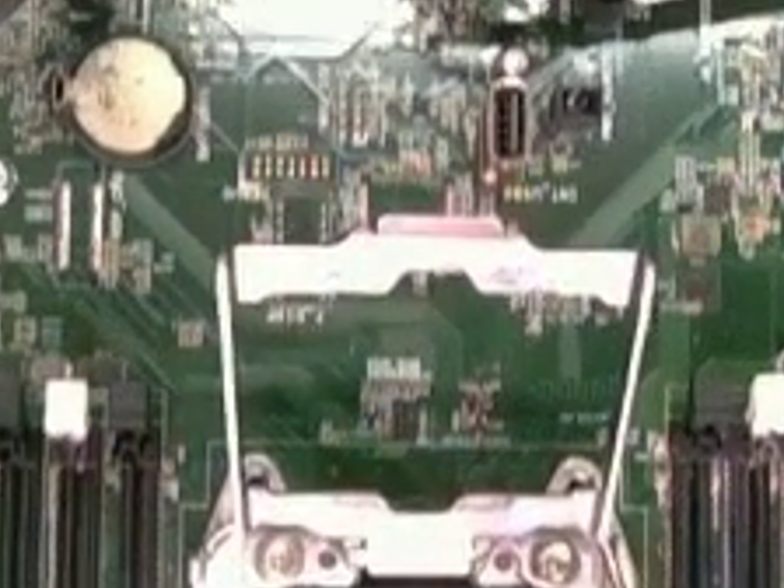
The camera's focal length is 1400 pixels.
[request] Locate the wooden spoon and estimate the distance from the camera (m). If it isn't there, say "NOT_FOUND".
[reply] NOT_FOUND
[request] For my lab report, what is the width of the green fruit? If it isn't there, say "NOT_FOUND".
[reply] NOT_FOUND
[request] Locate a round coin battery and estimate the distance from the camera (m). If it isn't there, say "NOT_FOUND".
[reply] (x=127, y=92), 0.238 meters
